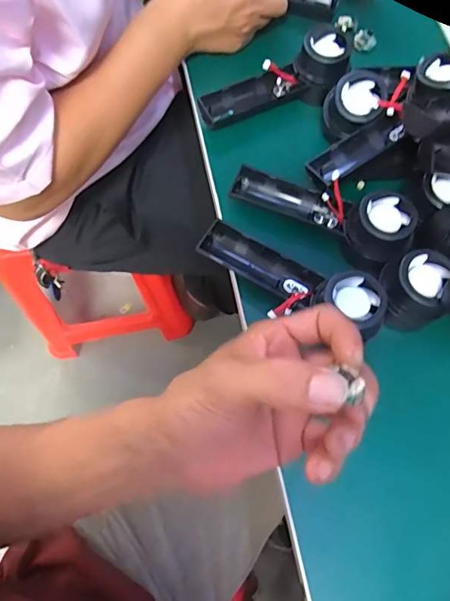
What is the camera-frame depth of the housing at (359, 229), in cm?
39.5
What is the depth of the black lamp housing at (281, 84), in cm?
45.1
